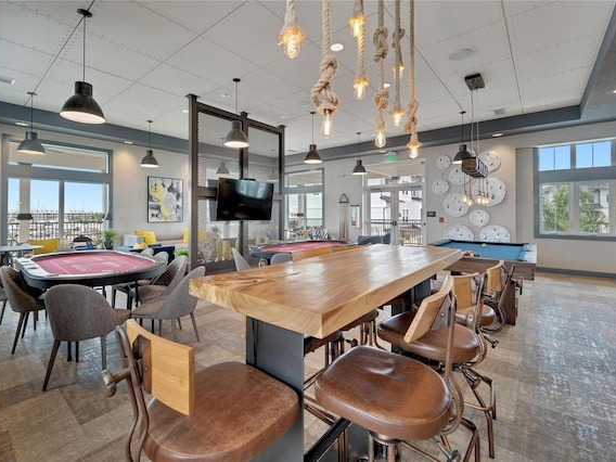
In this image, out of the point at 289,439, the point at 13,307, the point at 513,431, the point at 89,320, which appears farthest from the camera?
the point at 13,307

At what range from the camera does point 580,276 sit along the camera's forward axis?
22.1ft

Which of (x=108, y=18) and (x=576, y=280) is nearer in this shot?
(x=108, y=18)

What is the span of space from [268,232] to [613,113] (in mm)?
6899

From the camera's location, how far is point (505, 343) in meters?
3.27

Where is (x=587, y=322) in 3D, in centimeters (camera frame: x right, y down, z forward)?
(350, 115, 388)

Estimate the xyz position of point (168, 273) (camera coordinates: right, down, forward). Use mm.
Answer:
(-1833, 563, 3938)

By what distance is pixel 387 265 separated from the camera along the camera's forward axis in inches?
60.9

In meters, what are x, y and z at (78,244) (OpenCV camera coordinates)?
(-5.21, 0.31, 6.76)

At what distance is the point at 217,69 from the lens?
14.4 ft

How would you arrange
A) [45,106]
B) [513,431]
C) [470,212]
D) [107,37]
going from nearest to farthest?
1. [513,431]
2. [107,37]
3. [45,106]
4. [470,212]

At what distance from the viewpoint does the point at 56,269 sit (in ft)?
10.3

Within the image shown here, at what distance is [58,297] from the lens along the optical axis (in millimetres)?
2230

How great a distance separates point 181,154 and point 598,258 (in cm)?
1084

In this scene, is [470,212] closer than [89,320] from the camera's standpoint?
No

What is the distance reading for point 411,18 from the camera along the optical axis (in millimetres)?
2156

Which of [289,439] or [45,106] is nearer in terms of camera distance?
[289,439]

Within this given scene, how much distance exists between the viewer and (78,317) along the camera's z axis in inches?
90.1

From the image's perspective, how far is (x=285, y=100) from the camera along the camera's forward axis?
5617mm

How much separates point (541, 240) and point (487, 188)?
65.9 inches

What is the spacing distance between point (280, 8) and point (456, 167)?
631cm

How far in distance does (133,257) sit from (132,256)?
0.09 m

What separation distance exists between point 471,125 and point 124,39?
23.0 ft
